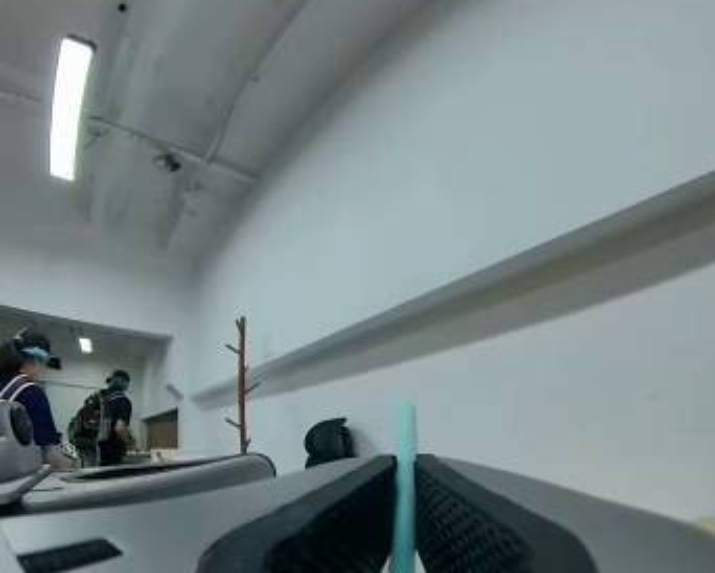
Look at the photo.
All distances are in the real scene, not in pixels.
Any idea how far pixel (162, 329) is from pixel (391, 390)? -> 3.066m.
Any idea how far pixel (678, 406) is from pixel (433, 101)? -> 1.310m.
Any idea how far pixel (205, 429) is from pixel (638, 166)? -> 3.623m.
Work out how far pixel (162, 329) is from the camera's viewpoint. -> 3.232m.
camera to pixel (678, 406) longer than camera to pixel (205, 429)? Yes or no? -> No.
Estimate depth: pixel (433, 101). -> 1.156m.
does pixel (391, 390) sit further than 0.73m away from the lens
Yes or no? -> Yes.
camera to pixel (638, 166) distance pls -> 0.540m.
